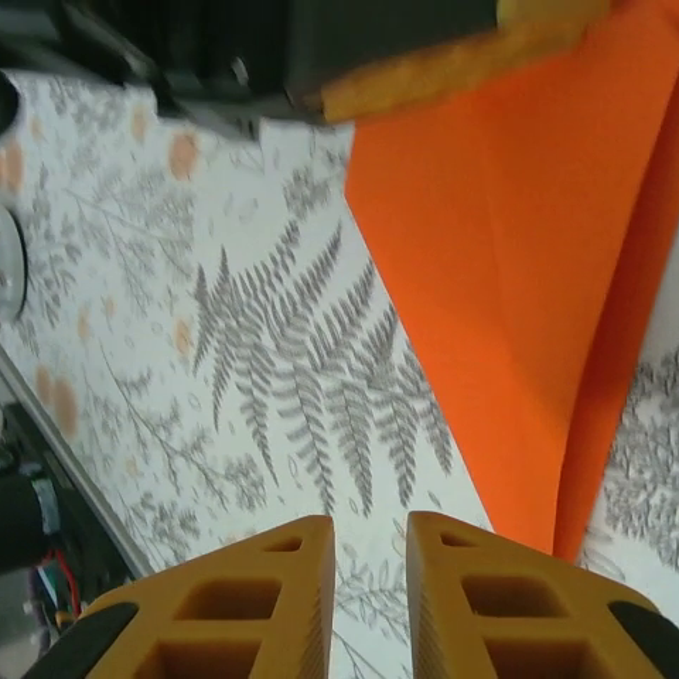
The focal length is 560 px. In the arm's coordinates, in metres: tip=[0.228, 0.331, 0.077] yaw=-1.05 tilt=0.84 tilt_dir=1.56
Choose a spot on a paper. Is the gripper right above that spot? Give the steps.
Paper: pixel (536, 282)
Spot straight below the gripper: (542, 461)
Offset right in the image ≈ -0.002 m
Offset up in the image ≈ 0.045 m
Image right, in the arm's axes = (cos(yaw), sin(yaw)) = (cos(-1.05), sin(-1.05)) = (0.498, -0.867)
Image up, in the arm's axes = (-sin(yaw), cos(yaw)) = (0.867, 0.498)
Move = offset right × image right + offset up × image up = -0.002 × (0.498, -0.867) + 0.045 × (0.867, 0.498) = (0.038, 0.024) m
Target = tip + move = (0.228, 0.331) + (0.038, 0.024) = (0.266, 0.355) m
Distance to move = √(0.038² + 0.024²) = 0.045 m
Lined up (within 0.02 m)? 0.045 ≥ 0.02, so no
